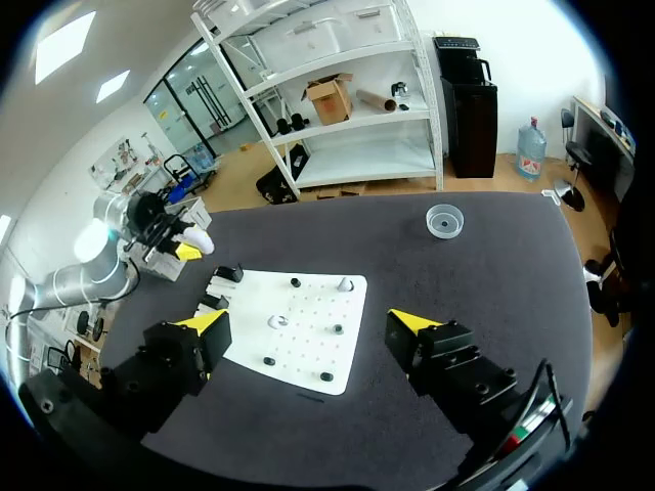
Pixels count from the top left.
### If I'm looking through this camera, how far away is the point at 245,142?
3611 mm

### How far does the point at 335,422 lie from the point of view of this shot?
176 mm

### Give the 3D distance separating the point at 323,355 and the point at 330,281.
105 mm

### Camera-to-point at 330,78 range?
1135 mm

